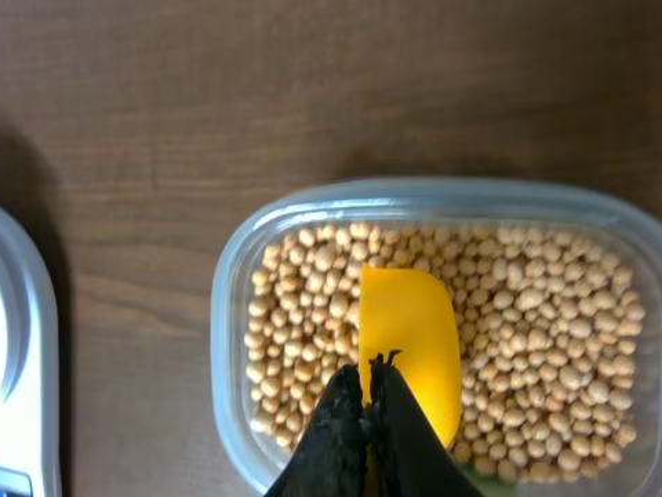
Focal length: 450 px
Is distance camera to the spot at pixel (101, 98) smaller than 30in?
yes

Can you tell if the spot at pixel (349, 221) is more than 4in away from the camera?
yes

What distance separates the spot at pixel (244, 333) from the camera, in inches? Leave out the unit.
6.8

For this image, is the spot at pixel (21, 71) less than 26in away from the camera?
yes

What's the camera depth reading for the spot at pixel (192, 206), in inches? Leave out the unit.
10.0

